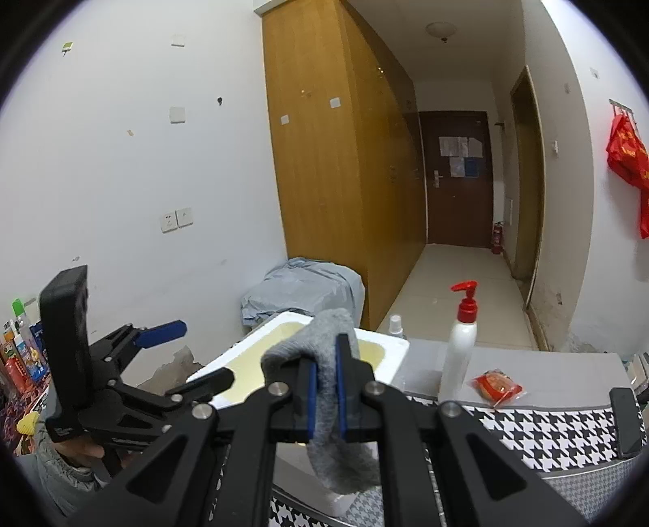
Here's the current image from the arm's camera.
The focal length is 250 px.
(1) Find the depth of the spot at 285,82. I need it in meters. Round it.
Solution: 1.22 meters from the camera.
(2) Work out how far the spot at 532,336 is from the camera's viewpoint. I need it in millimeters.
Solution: Around 1333 millimeters.
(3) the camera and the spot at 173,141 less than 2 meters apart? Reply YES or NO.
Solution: YES.
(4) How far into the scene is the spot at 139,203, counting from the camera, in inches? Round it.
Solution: About 32 inches from the camera.
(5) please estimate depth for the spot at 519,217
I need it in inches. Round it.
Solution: It's about 77 inches away.
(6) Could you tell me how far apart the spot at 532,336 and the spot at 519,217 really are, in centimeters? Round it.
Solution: Best guess: 133 centimeters.
